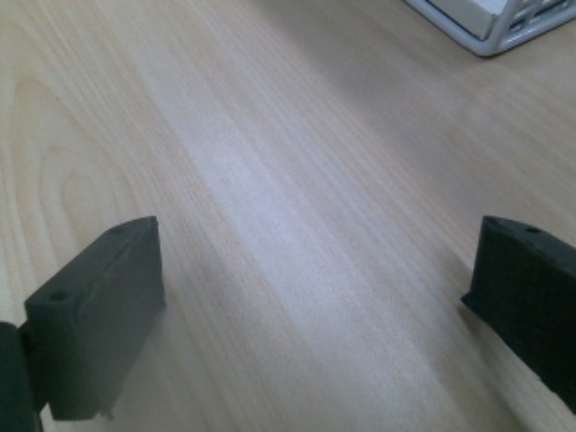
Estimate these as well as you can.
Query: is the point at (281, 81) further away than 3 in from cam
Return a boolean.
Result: true
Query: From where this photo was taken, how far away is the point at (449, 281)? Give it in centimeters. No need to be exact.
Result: About 14 cm from the camera.
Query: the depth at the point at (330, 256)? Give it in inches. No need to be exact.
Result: About 6 in from the camera.
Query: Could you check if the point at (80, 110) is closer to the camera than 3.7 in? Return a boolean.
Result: false
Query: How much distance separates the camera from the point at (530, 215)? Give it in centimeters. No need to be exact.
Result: I'd say 15 cm.
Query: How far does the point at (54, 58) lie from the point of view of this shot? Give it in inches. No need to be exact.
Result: It's about 8 in away.
